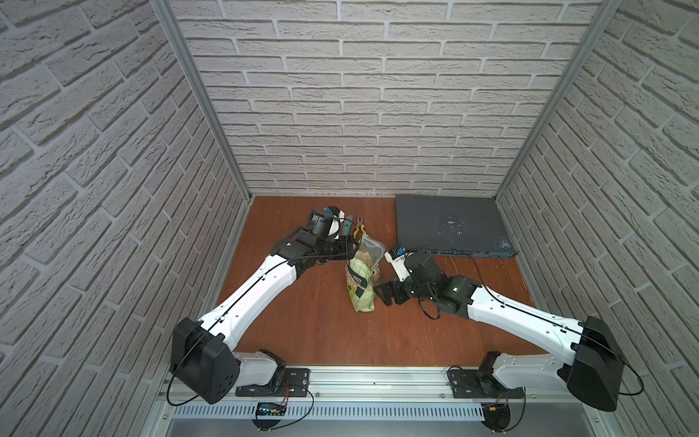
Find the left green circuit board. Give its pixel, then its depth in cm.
(262, 409), 73.8 cm
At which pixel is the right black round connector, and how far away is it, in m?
(497, 417), 0.721 m
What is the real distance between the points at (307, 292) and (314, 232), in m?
0.416
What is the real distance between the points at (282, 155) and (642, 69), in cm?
111.3
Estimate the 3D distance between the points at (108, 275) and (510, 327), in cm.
83.9
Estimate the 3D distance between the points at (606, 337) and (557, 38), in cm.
82.3
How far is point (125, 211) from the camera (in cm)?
61.1
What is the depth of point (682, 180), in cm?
54.3
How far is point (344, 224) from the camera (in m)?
1.112
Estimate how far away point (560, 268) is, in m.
0.888
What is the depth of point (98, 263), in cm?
55.2
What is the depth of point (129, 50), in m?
0.618
